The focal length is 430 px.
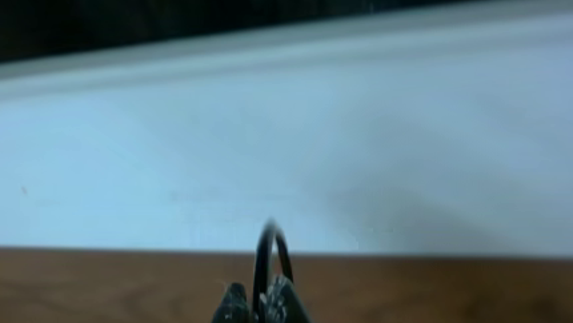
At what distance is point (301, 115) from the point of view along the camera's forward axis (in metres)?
0.527

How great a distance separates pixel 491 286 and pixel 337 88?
1.256ft

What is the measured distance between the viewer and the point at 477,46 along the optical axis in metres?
0.453

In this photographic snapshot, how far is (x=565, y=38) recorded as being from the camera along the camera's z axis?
0.439m

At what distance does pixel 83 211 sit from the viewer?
2.354ft

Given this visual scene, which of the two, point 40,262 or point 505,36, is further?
point 40,262

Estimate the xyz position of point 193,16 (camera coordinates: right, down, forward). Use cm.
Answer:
(-11.1, -17.3, 51.0)

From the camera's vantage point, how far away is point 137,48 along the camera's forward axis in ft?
1.752

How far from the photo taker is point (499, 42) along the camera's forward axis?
0.450 metres

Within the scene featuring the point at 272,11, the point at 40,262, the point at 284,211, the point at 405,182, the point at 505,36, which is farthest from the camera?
the point at 40,262

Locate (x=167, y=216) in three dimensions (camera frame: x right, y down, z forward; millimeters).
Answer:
(-197, 91, 695)

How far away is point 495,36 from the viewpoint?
44.8cm

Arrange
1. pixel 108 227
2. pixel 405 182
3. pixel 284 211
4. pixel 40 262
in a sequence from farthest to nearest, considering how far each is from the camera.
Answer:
pixel 40 262 > pixel 108 227 > pixel 284 211 > pixel 405 182

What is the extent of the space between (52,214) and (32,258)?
0.590ft

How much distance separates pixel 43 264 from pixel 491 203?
800 millimetres

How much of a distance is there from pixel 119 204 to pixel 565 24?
634 mm

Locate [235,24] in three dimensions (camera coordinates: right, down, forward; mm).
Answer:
(-62, -162, 512)

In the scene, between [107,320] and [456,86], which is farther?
[107,320]

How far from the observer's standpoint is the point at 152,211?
692mm

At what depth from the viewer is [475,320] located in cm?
61.3

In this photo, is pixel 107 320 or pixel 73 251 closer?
pixel 107 320

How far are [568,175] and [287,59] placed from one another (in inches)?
14.09

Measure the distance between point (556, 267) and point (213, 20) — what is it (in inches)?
23.20
